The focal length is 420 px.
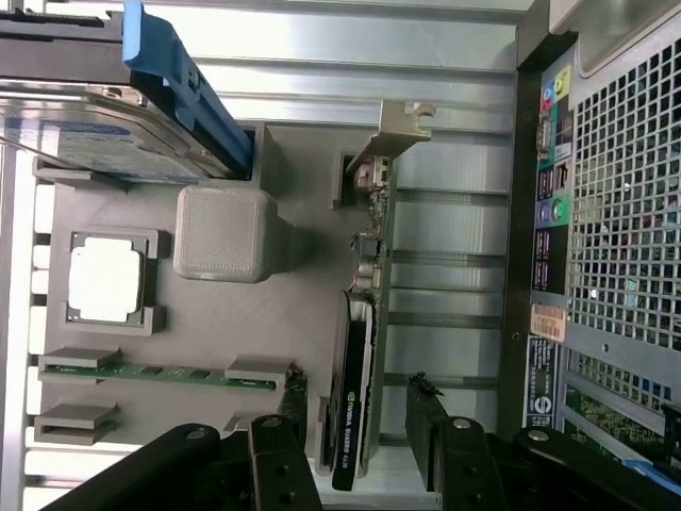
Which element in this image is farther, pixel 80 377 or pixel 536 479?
pixel 80 377

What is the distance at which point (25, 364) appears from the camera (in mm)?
273

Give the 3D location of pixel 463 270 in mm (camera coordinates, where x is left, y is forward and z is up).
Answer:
(-80, 270, -7)

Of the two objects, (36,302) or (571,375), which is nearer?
(571,375)

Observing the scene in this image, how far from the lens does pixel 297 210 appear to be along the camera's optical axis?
26.7cm

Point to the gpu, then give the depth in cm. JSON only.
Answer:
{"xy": [363, 319], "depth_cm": 19.1}

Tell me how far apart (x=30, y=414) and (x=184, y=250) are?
24.0 centimetres

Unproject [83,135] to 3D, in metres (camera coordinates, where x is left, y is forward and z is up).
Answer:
(0.100, 0.162, 0.049)

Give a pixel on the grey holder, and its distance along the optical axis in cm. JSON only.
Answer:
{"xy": [235, 330], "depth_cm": 26.8}

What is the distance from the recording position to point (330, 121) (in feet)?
0.894

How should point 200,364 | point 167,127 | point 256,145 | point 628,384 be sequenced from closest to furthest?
point 167,127
point 628,384
point 256,145
point 200,364

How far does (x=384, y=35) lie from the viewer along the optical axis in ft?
0.891

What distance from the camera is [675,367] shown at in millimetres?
143

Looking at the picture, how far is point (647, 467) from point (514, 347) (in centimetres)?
11.3

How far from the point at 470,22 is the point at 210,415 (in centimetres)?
30.4

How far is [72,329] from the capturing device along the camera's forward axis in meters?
0.256

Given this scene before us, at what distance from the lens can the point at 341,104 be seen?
272 mm

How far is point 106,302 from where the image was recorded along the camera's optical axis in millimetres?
252
